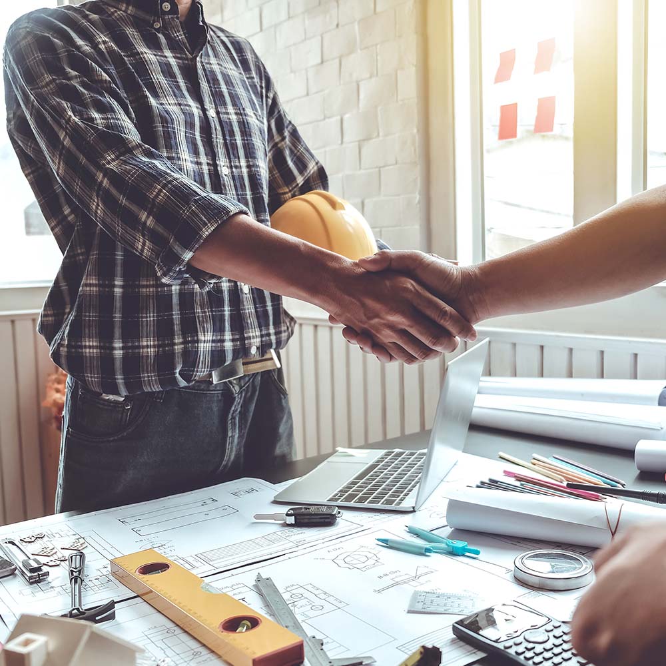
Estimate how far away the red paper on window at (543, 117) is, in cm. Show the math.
Edge pixels: (547, 96), (543, 133)
Physical size across the line of sight ≈ 11.2 cm
Size in the image = √((547 - 543)² + (133 - 96)²) = 37 px
Focal length ≈ 710 px
Distance from the camera = focal length × physical size / size in the image = 710 × 11.2 / 37 = 214.9 cm
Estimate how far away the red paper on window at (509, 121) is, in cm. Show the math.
Edge pixels: (508, 104), (507, 140)
Physical size across the line of sight ≈ 11.4 cm
Size in the image = √((508 - 507)² + (140 - 104)²) = 36 px
Distance from the camera = focal length × physical size / size in the image = 710 × 11.4 / 36 = 224.8 cm
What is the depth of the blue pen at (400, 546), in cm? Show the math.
Edge pixels: (376, 539), (433, 552)
Physical size across the line of sight ≈ 7.1 cm
Size in the image = √((433 - 376)² + (552 - 539)²) = 58 px
Distance from the camera = focal length × physical size / size in the image = 710 × 7.1 / 58 = 86.9 cm
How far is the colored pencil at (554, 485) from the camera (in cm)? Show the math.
Edge pixels: (503, 472), (602, 499)
Physical size across the line of sight ≈ 15.1 cm
Size in the image = √((602 - 503)² + (499 - 472)²) = 103 px
Distance from the camera = focal length × physical size / size in the image = 710 × 15.1 / 103 = 104.1 cm
